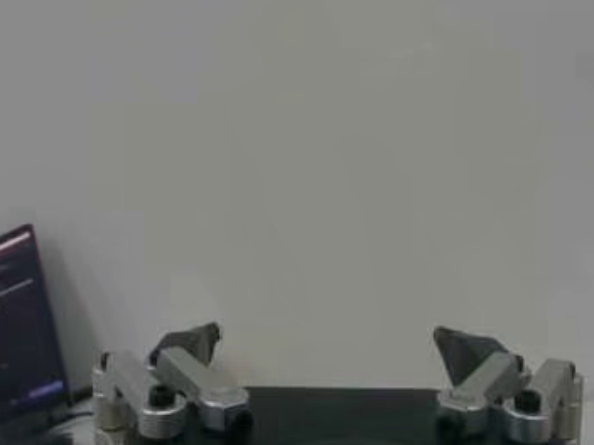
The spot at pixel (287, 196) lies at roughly 27.1 in from the camera.
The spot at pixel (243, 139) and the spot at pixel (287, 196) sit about 3.6 in from each other.
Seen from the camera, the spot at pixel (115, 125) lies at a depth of 28.8 in.
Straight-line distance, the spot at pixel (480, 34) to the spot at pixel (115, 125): 18.4 in.
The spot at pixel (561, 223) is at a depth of 24.3 in.
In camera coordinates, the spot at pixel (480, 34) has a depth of 23.9 in.
